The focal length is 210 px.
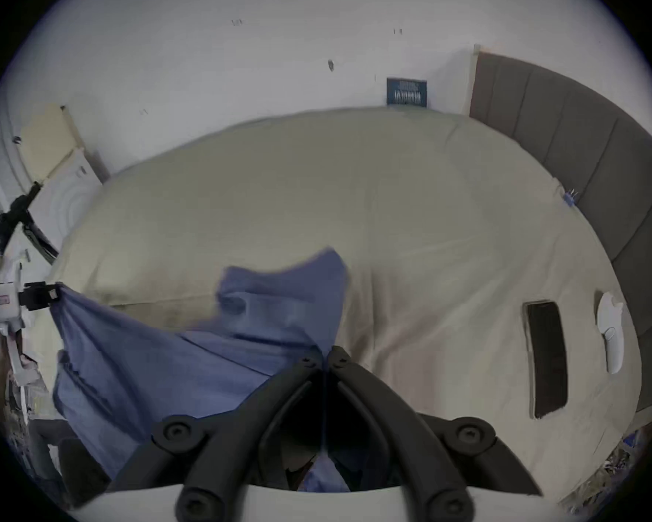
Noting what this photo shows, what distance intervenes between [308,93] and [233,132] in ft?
1.207

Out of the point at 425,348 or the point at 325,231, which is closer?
the point at 425,348

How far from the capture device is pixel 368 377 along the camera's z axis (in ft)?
0.251

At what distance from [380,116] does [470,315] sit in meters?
0.705

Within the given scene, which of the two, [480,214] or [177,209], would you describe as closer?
[480,214]

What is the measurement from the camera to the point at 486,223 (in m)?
0.254

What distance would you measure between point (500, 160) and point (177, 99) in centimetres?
126.2

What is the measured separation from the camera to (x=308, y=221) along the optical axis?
30.9 centimetres

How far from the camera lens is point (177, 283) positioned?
0.891 feet

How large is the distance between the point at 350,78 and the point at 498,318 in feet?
2.973

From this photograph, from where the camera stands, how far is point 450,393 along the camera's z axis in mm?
153

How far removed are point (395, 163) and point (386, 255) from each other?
24.0 cm

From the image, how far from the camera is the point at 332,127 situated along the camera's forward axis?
0.567m

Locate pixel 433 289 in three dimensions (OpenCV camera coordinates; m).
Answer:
(0.122, 0.033, 0.217)

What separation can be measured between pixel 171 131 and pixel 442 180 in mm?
1207

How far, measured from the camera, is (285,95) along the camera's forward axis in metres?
0.679

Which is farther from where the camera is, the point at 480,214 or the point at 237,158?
the point at 237,158

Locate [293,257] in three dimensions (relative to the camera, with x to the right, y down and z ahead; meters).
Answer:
(-0.043, -0.005, 0.273)

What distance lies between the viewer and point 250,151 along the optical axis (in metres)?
0.546

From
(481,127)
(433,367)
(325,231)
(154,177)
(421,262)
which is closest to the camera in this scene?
(433,367)

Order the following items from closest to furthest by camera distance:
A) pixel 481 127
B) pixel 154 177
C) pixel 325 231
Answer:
pixel 325 231, pixel 481 127, pixel 154 177

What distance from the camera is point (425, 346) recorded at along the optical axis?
18.5cm

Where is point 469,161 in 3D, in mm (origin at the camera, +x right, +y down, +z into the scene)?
(313, -215, 354)
